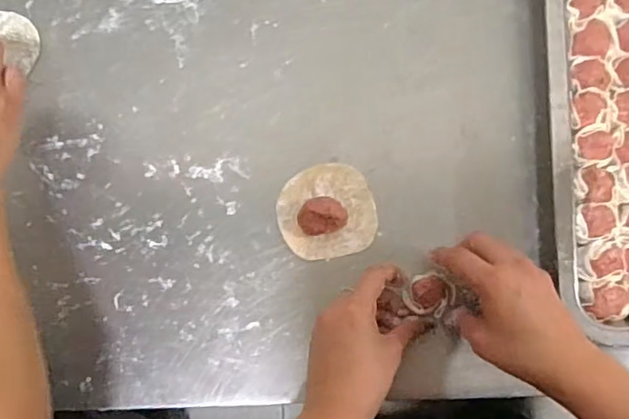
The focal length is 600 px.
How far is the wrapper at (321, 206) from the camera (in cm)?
50.1
